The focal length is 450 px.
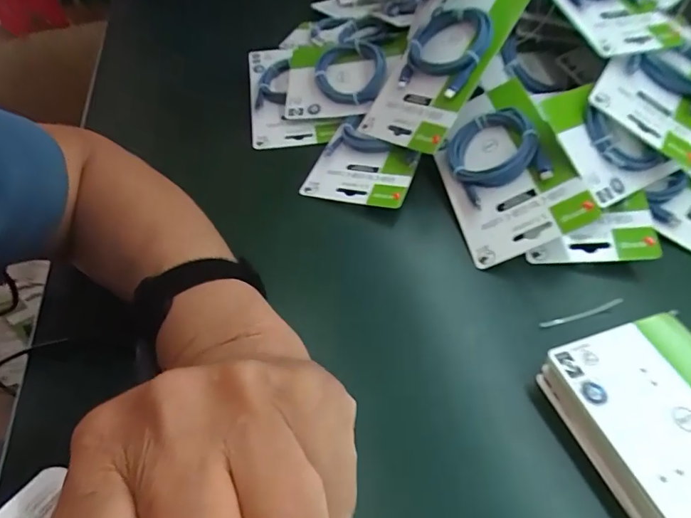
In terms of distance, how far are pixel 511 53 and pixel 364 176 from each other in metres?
0.20

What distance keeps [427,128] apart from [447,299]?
16.2cm

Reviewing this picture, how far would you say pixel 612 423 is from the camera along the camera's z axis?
25.6 cm

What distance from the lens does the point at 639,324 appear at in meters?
0.30

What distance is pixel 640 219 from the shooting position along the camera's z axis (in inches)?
14.50

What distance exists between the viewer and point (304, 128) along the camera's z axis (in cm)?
49.8

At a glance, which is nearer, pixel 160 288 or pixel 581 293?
pixel 160 288

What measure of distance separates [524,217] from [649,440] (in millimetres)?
179

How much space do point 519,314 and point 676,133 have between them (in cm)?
19.9

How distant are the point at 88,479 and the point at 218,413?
3.5 centimetres

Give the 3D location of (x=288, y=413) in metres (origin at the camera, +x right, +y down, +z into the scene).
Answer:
(-0.017, 0.046, 0.133)

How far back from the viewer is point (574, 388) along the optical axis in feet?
0.89

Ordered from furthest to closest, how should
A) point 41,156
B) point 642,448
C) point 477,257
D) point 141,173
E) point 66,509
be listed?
point 477,257 > point 141,173 > point 41,156 > point 642,448 > point 66,509

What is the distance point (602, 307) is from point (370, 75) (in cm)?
32.5

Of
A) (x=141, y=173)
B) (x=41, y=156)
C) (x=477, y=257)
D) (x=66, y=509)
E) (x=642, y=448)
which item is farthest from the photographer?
(x=477, y=257)

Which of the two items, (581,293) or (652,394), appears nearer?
(652,394)

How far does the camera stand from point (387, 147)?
0.44 metres

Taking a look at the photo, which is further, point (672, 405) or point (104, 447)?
point (672, 405)

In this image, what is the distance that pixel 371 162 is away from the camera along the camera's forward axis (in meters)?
0.44

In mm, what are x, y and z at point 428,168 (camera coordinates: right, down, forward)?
(78, -86, 421)

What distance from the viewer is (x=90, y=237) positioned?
0.32 metres

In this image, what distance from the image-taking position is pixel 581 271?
1.183 feet

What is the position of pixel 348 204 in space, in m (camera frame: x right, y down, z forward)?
(0.003, -0.051, 0.418)
